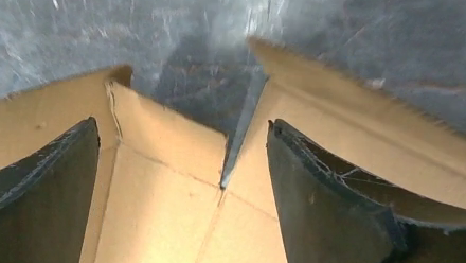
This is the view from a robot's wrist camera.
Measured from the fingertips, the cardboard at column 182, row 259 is 11.1 cm away.
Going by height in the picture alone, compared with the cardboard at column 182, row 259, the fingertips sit higher.
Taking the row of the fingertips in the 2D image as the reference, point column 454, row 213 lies below it.
